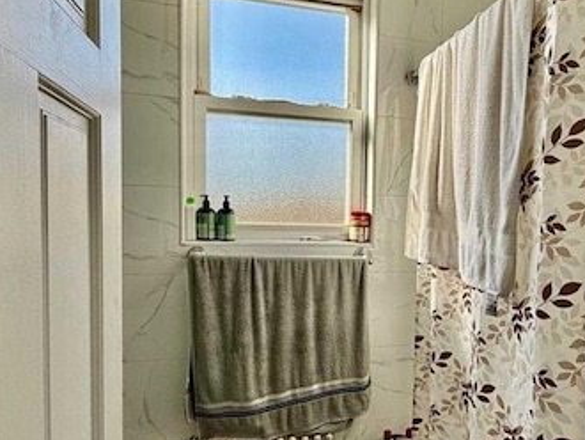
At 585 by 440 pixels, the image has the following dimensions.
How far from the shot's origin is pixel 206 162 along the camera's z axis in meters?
1.76

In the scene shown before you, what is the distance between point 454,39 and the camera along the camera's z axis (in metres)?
1.32

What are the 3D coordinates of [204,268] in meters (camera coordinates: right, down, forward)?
(-0.27, 0.17, 1.61)

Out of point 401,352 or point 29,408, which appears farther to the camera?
point 401,352

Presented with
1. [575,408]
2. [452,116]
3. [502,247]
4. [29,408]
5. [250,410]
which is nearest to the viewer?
[29,408]

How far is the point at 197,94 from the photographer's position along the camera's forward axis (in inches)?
69.0

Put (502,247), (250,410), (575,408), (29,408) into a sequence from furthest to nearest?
(250,410) > (502,247) > (575,408) > (29,408)

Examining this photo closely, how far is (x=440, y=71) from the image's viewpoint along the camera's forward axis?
1.42 m

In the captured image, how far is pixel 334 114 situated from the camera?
71.3 inches

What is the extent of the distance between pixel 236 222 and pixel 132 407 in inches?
27.6

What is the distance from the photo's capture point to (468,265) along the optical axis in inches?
46.0

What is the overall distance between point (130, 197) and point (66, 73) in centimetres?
98

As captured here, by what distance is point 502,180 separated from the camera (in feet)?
3.43

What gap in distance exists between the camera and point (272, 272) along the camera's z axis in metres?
1.65

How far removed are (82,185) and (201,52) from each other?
45.9 inches

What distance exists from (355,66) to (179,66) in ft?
2.13

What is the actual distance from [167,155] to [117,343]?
2.86ft

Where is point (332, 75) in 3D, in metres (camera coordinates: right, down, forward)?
(0.17, -0.55, 1.86)

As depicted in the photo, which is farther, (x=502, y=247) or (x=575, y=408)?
(x=502, y=247)

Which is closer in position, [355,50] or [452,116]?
[452,116]

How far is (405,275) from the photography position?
1.76m

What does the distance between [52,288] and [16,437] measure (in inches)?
7.0

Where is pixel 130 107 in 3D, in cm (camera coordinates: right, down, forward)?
(-49, -35, 161)
